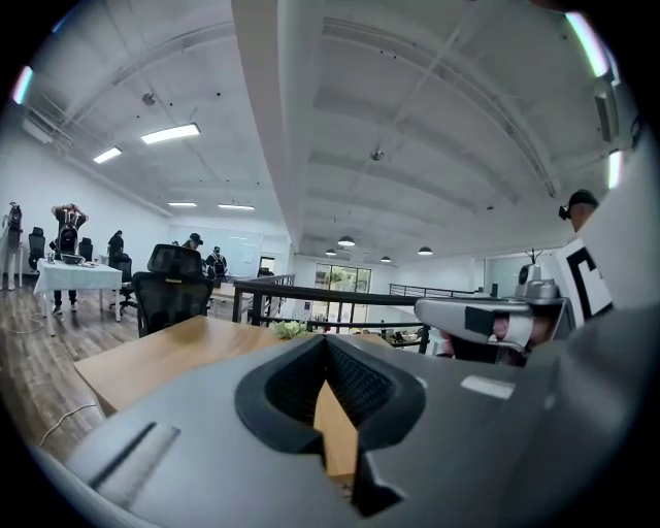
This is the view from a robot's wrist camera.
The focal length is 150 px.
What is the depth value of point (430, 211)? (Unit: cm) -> 475.6 centimetres.
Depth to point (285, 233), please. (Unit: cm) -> 557.2 centimetres.
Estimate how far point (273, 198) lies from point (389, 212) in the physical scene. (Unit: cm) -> 412.3 centimetres.
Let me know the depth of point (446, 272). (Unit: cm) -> 558.4 centimetres.
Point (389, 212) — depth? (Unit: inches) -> 205.6 inches.
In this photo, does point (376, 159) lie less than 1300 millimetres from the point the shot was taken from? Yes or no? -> No.
